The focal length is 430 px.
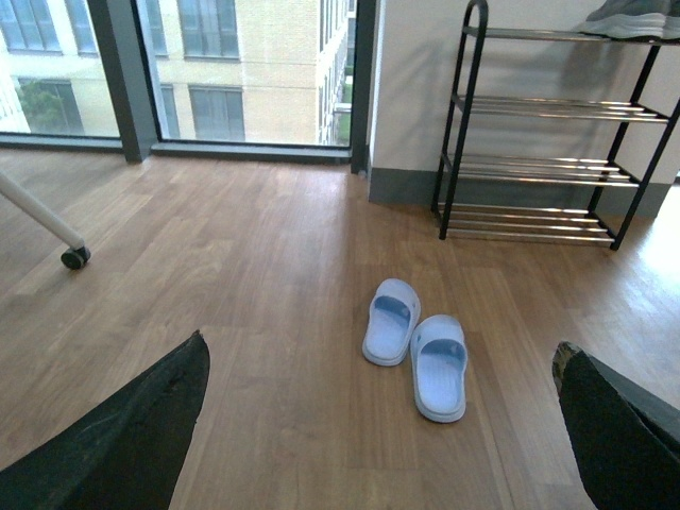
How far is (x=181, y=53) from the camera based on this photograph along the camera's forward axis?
1.714m

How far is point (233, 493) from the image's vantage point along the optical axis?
1.896 ft

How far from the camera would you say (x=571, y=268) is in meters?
1.051

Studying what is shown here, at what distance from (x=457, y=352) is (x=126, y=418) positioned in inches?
29.47

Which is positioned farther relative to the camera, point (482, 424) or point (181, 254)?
point (181, 254)

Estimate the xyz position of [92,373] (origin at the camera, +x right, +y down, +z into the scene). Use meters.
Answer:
(-0.442, 0.202, 0.751)

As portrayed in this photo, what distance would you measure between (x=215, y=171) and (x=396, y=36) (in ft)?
2.876

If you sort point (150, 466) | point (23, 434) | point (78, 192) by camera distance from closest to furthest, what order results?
point (150, 466), point (23, 434), point (78, 192)

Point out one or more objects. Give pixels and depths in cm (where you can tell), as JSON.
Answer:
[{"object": "rack", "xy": [530, 105]}, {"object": "slides", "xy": [439, 367], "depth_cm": 74.9}, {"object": "black caster", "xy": [74, 256], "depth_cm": 106.5}]

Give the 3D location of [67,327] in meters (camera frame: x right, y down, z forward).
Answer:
(-0.558, 0.138, 0.859)

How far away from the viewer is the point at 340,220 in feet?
4.259

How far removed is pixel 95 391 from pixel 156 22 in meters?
1.530

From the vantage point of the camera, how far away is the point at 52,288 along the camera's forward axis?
0.986m

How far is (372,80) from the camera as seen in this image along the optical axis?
148.3cm

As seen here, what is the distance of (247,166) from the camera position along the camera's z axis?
1732 millimetres

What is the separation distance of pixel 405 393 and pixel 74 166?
1695mm

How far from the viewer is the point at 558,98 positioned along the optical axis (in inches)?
46.36

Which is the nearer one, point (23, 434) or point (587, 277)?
point (23, 434)
